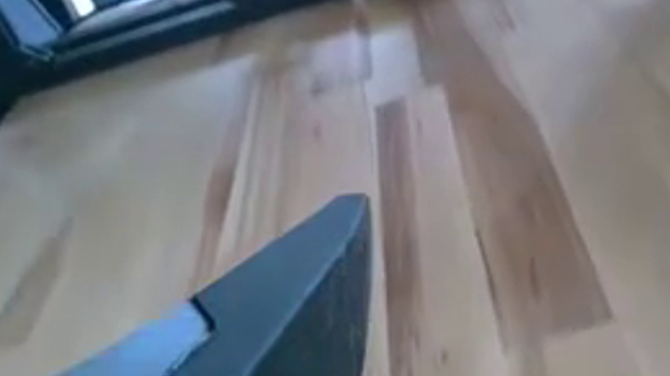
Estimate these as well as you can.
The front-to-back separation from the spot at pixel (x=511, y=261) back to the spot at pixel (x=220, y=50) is 0.343 m.
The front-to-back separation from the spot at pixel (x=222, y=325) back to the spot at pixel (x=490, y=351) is 0.249 m.
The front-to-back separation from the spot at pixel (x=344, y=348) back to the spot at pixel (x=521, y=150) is 0.333 m.
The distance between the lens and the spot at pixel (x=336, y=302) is 0.086 m.
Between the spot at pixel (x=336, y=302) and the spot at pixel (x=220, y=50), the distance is 0.635 m.
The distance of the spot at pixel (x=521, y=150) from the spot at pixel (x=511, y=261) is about 0.086 m.
